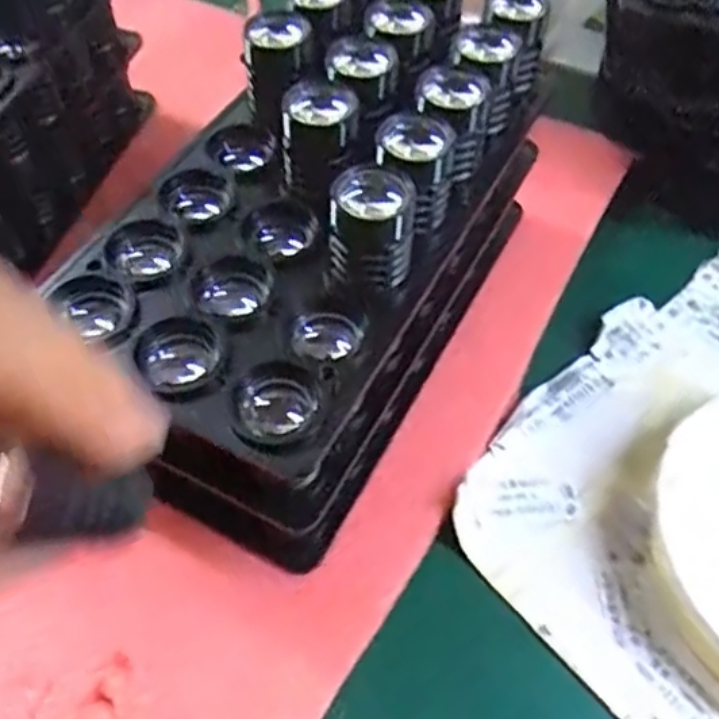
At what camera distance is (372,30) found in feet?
0.850

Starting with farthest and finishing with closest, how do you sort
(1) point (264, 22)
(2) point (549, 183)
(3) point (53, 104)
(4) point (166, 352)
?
(2) point (549, 183)
(3) point (53, 104)
(1) point (264, 22)
(4) point (166, 352)

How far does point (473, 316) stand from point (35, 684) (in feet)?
0.660

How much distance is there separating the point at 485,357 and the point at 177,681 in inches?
6.34

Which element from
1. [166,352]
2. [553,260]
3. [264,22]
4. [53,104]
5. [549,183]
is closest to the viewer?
[166,352]

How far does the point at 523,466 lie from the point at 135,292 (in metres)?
0.152

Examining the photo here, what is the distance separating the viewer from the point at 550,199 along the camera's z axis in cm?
37.9

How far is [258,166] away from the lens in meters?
0.260

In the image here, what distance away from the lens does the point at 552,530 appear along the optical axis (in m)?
0.272

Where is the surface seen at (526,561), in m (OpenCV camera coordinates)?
(0.057, 0.069, 0.264)

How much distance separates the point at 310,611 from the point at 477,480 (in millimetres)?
75

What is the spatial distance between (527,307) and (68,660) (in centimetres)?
21.7

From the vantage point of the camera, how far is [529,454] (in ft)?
0.944

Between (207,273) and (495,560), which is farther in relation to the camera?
(495,560)

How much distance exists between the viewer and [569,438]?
0.294 metres

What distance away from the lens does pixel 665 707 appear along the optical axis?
0.786 feet

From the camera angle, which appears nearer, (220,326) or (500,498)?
(220,326)

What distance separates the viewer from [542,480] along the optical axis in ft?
0.926

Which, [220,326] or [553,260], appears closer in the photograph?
[220,326]

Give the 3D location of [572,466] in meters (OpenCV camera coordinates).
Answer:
(0.078, 0.040, 0.287)

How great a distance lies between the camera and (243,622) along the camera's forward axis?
24.0 cm

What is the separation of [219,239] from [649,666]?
7.51 inches

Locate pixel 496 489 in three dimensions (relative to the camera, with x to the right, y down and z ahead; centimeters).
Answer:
(4.9, 4.7, 27.8)
